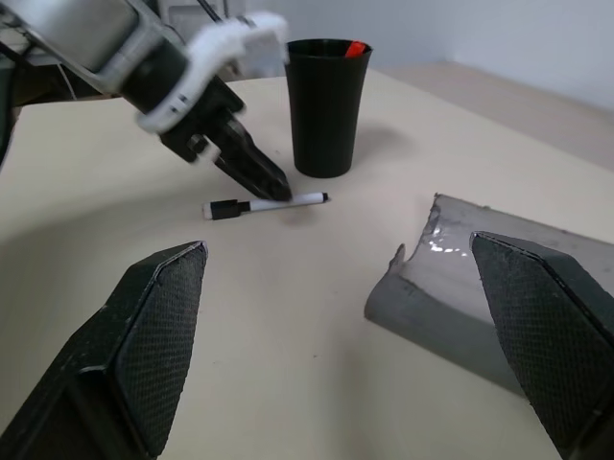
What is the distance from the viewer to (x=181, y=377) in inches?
3.11

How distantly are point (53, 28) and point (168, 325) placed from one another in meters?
0.21

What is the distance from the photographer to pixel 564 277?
0.07 m

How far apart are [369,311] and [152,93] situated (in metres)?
0.19

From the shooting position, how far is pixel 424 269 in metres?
0.27

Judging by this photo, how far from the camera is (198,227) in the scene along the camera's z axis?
1.003ft

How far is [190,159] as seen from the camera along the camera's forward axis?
279mm

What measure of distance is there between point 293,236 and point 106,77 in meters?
0.16

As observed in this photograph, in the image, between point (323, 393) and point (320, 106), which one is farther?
point (320, 106)

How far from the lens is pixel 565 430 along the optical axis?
0.214 ft

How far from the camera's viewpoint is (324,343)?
0.710ft

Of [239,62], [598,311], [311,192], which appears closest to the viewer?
[598,311]

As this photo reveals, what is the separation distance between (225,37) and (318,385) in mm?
225

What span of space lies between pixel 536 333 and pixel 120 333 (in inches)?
2.99

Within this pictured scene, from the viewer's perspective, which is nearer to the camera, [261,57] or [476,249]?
[476,249]

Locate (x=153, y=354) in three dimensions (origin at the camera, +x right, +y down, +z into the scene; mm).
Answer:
(-26, 22, 66)

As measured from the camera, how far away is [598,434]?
61 mm

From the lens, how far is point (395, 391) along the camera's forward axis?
0.631ft

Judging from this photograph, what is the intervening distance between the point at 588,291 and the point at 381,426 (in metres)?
0.14

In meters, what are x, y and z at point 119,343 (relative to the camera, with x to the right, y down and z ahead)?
(-0.028, 0.018, 0.058)

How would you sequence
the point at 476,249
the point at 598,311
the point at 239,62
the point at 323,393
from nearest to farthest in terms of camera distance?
the point at 598,311
the point at 476,249
the point at 323,393
the point at 239,62

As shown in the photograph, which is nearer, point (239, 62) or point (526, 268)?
point (526, 268)

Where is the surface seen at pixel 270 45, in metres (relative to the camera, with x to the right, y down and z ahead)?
(-0.023, -0.131, 0.268)
